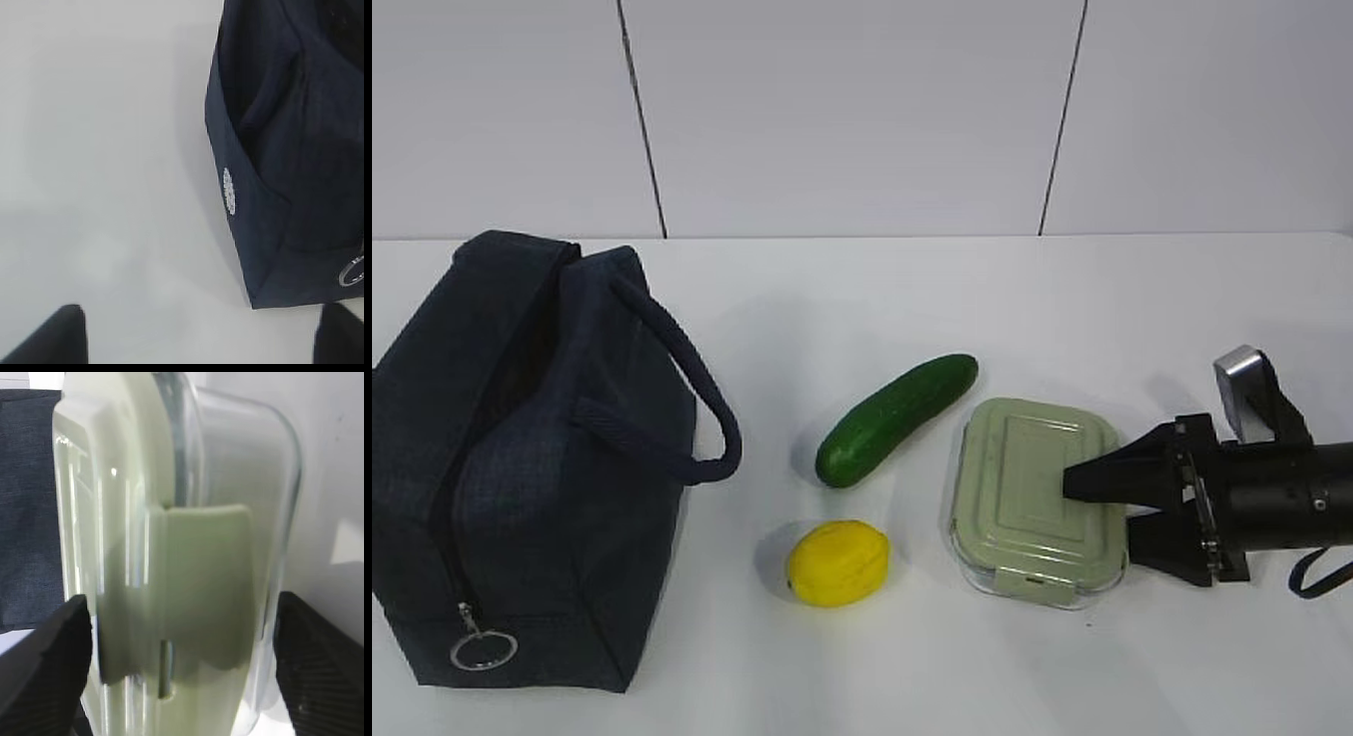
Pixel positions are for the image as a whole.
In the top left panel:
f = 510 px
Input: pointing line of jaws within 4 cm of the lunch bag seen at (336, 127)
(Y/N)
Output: N
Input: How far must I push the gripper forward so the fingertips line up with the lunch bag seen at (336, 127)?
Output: ~142 mm
